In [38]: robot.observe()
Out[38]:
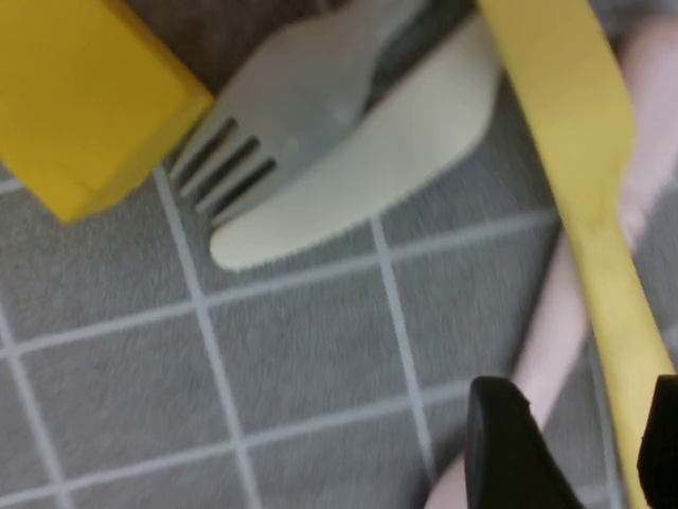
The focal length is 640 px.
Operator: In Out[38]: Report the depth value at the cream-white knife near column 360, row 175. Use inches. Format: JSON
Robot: {"value_in": 6.2}
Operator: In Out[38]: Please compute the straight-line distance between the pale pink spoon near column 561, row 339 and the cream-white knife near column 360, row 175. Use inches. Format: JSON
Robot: {"value_in": 2.8}
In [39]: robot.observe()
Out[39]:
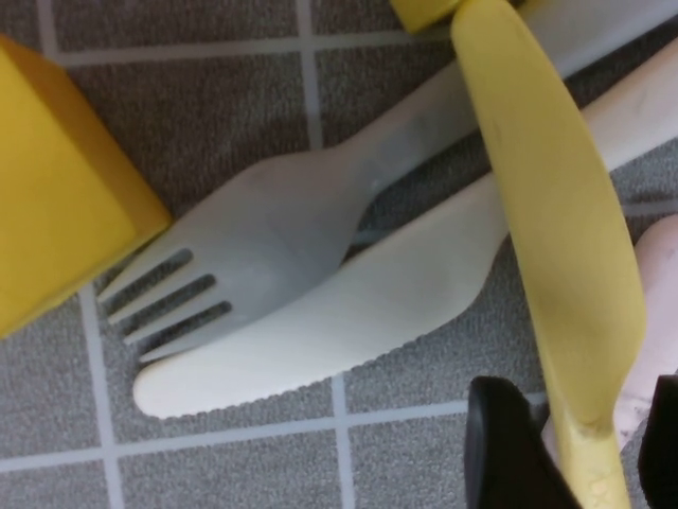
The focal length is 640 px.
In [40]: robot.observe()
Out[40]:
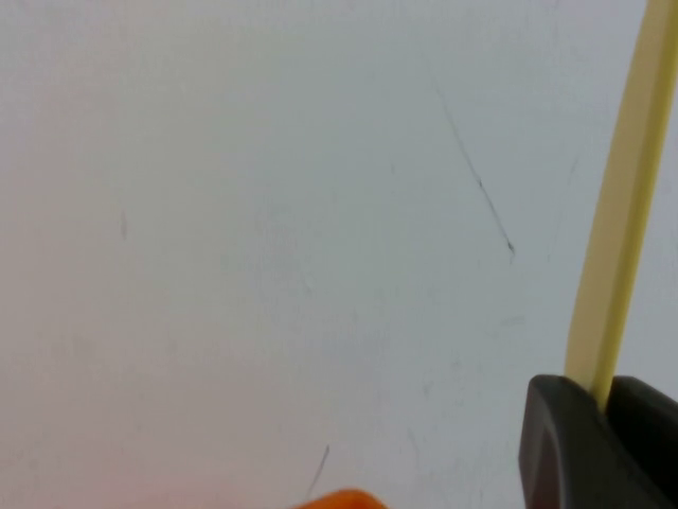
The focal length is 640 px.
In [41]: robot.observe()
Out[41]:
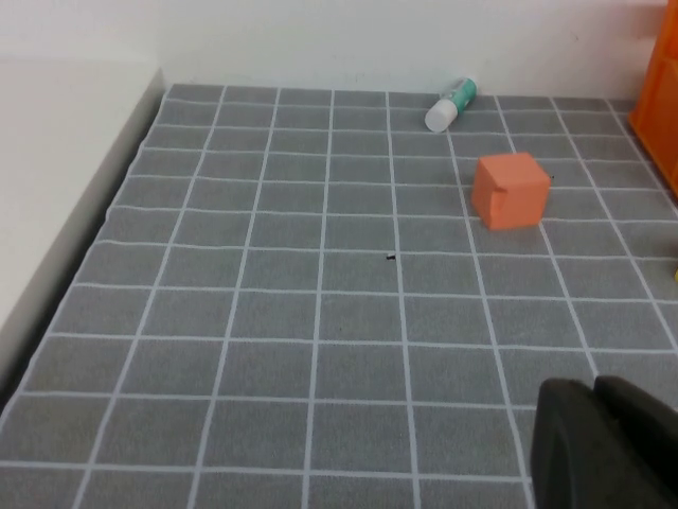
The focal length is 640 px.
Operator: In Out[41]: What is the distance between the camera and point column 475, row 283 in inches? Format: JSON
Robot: {"value_in": 15.4}
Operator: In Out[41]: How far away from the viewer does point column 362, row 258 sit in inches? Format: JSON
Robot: {"value_in": 16.0}
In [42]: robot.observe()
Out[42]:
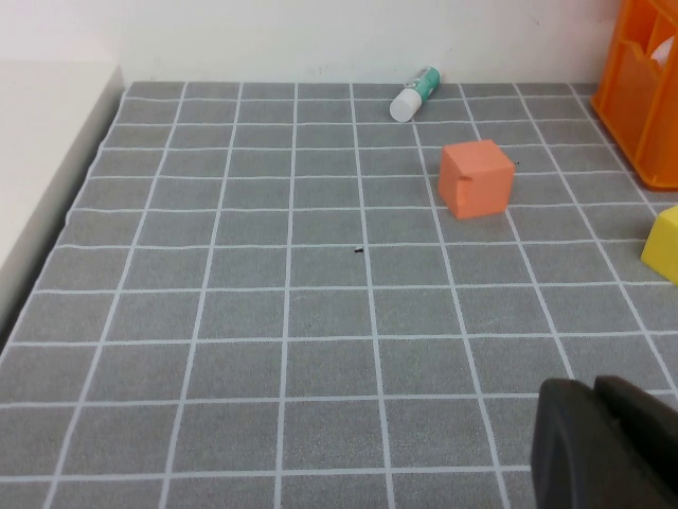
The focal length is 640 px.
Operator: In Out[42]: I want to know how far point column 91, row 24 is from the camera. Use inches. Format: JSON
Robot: {"value_in": 21.7}
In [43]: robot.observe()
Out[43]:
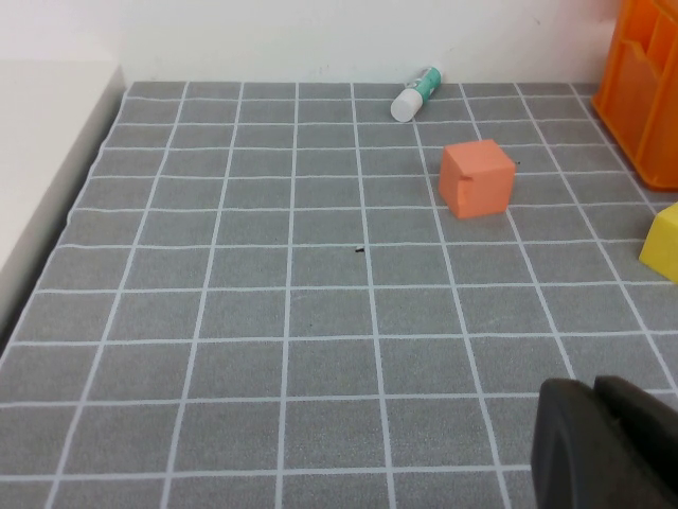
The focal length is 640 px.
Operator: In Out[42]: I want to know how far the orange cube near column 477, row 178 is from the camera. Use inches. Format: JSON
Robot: {"value_in": 16.1}
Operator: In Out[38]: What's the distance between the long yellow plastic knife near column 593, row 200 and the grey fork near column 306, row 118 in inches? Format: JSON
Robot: {"value_in": 3.0}
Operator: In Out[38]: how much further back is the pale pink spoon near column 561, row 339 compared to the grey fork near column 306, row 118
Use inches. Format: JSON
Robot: {"value_in": 0.9}
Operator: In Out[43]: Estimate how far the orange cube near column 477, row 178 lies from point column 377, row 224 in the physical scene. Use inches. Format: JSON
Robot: {"value_in": 2.8}
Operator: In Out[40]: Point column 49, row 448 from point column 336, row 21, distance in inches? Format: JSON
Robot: {"value_in": 7.0}
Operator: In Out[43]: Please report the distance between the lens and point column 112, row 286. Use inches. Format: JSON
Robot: {"value_in": 14.9}
